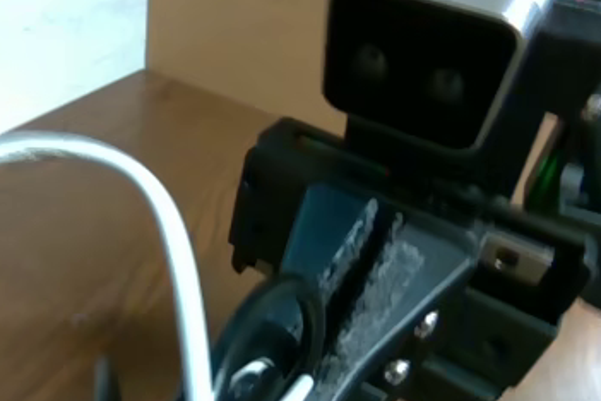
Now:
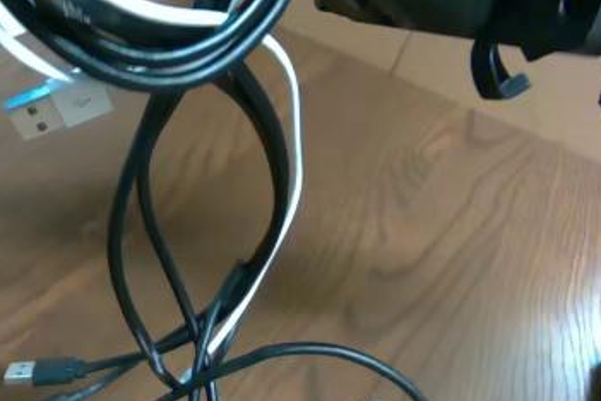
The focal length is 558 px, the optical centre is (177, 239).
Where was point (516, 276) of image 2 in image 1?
hidden
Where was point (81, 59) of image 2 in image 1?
moved
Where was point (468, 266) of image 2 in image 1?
hidden
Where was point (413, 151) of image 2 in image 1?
hidden
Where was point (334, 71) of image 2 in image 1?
hidden
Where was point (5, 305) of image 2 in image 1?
out of view
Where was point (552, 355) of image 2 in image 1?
out of view
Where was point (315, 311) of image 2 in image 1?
hidden
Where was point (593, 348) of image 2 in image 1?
out of view
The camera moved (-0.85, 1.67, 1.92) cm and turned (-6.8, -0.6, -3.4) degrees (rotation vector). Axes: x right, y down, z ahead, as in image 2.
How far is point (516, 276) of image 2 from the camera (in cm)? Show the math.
Same point in image 1: hidden, so can't triangulate
Depth: about 54.6 cm
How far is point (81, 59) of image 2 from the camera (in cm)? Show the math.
Same point in image 1: it moved, so can't triangulate
Depth: about 11.0 cm
